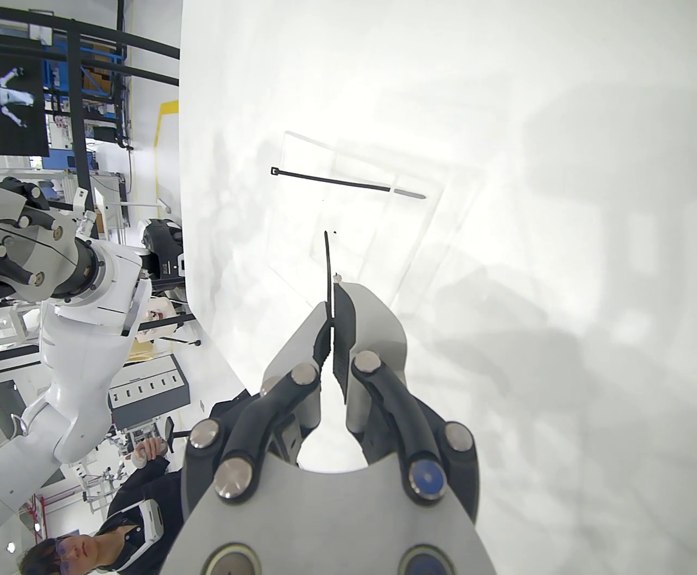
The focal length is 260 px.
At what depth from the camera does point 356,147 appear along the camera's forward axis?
6.99 inches

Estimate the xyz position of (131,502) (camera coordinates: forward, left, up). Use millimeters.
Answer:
(956, 796, -815)

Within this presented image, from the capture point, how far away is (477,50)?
0.116 metres

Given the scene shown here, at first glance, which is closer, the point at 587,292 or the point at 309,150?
the point at 587,292

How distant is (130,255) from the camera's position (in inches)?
12.93

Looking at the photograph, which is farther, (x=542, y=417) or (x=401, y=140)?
(x=401, y=140)

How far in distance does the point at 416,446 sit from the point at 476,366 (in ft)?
0.327

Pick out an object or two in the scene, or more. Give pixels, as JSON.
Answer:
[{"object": "clear flat tray", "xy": [413, 218]}]

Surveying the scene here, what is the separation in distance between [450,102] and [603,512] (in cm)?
21.0

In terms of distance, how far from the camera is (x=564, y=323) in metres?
0.111

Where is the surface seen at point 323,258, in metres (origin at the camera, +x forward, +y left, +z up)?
(0.222, 0.014, 0.025)

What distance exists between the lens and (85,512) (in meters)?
3.127

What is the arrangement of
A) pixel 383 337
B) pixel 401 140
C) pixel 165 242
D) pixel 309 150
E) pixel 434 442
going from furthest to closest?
1. pixel 165 242
2. pixel 309 150
3. pixel 401 140
4. pixel 383 337
5. pixel 434 442

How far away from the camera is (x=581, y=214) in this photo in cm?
10.1

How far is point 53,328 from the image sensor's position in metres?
0.299

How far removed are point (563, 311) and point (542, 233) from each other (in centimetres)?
3.6

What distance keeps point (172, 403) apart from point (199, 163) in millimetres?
3060

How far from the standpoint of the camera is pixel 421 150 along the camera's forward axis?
0.145 m
